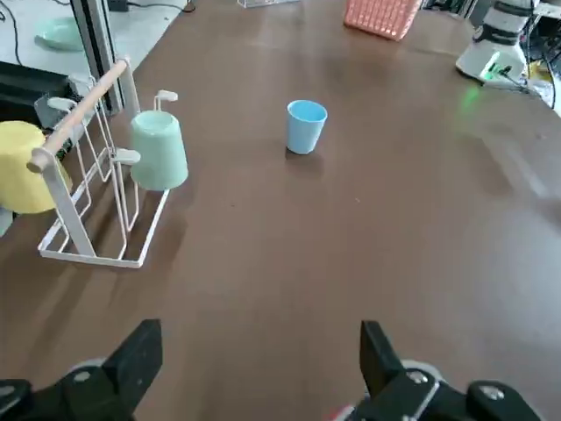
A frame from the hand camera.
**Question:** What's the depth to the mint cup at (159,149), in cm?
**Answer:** 41.3 centimeters.

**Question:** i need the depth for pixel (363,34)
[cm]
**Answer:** 121.8 centimeters.

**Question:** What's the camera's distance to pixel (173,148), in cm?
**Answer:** 42.6 centimeters.

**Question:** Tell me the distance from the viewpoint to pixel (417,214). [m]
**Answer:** 0.612 meters.

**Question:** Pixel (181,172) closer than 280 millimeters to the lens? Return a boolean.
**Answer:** False

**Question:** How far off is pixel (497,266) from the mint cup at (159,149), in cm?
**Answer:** 54.9 centimeters.

